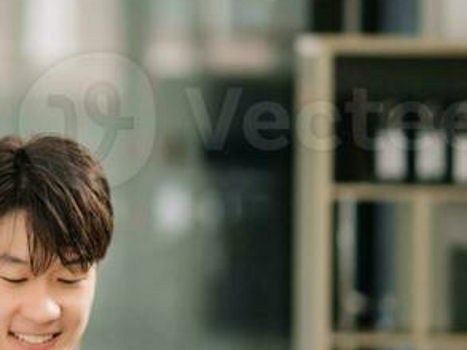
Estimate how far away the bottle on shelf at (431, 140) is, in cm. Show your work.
Edge pixels: (428, 106), (428, 184)
Real span ≈ 19.4 cm
Span in the image = 184 − 106 = 78 px
Focal length ≈ 3810 px
Distance from the camera = focal length × real span ÷ span in the image = 3810 × 19.4 ÷ 78 = 947.6 cm
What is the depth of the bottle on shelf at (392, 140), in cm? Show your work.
Edge pixels: (394, 106), (394, 183)
Real span ≈ 19.3 cm
Span in the image = 183 − 106 = 77 px
Distance from the camera = focal length × real span ÷ span in the image = 3810 × 19.3 ÷ 77 = 955.0 cm
